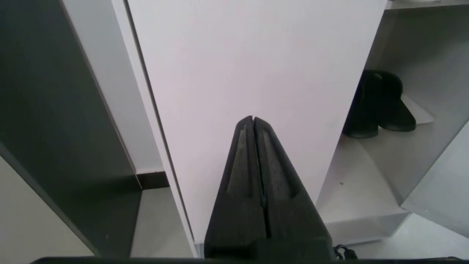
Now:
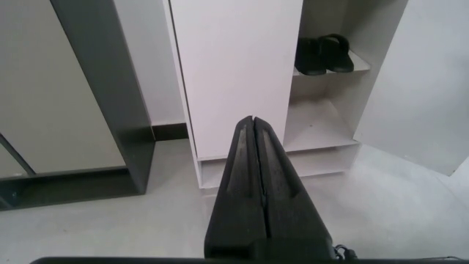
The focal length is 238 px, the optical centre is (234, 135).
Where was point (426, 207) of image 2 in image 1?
out of view
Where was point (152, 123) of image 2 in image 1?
[136, 171]
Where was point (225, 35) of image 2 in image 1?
[237, 99]
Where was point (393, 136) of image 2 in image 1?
[466, 215]
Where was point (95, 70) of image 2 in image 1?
[34, 144]
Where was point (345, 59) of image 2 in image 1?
[401, 110]
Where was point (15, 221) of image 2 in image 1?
out of view
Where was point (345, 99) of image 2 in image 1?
[387, 149]
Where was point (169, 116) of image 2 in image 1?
[158, 163]
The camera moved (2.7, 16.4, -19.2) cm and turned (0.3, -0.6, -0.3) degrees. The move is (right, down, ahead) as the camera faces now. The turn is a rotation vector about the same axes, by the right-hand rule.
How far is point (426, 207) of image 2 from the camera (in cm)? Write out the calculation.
In image 1: out of view, so can't triangulate
Estimated depth ≈ 75.6 cm
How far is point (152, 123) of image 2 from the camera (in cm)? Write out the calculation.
In image 1: (136, 171)
Lens distortion: small
Without the rotation = (136, 171) rotated by (-0.3, 0.6, 0.3) degrees = (139, 172)
Shift in y = 172 - 123 = 49 px
Pixels from centre = 172 - 135 = 37 px
Depth = (focal length × move down - pixels from centre × move ahead) / shift = (238 × 16.4 - 37 × (-19.2)) / 49 = (3903.2 - (-710.4)) / 49 = 4613.6 / 49 = 94.2 cm
